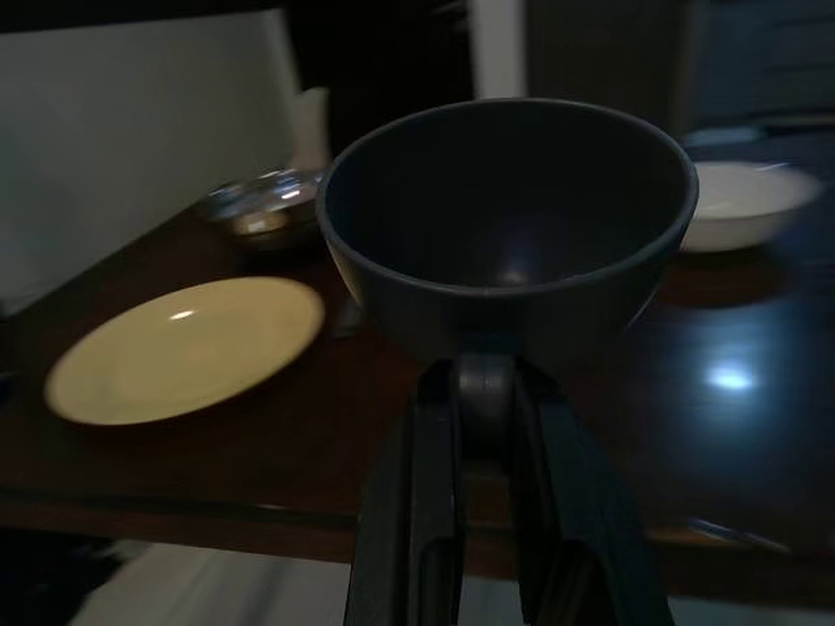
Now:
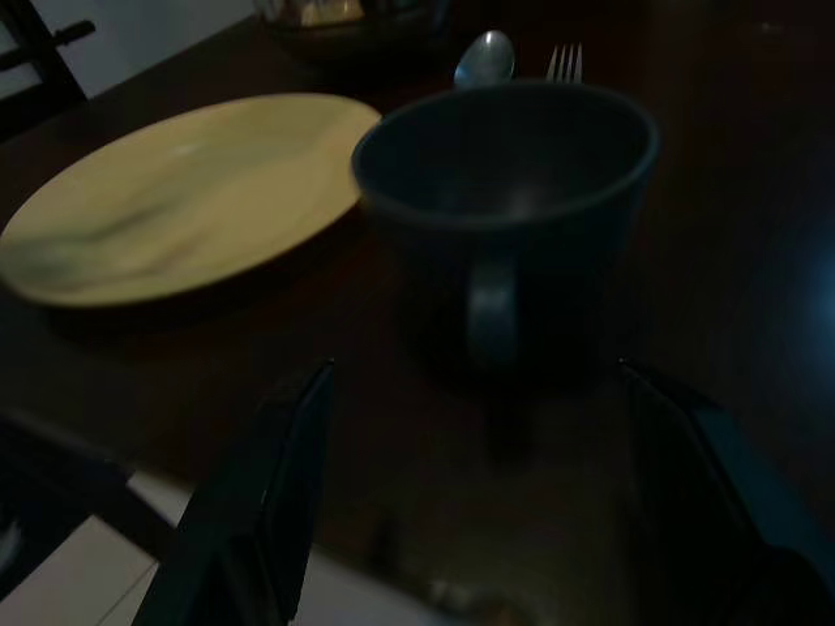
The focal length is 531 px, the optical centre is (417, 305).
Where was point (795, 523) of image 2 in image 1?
on the gripper
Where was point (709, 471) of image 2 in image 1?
on the gripper
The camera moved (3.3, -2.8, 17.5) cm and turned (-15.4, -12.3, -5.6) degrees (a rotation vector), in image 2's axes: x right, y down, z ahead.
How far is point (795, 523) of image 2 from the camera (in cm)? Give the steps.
In image 1: it moves with the camera, so can't triangulate
Depth by eye ≈ 6.8 cm
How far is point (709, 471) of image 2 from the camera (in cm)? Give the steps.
In image 1: it moves with the camera, so can't triangulate
Depth by eye ≈ 7.3 cm
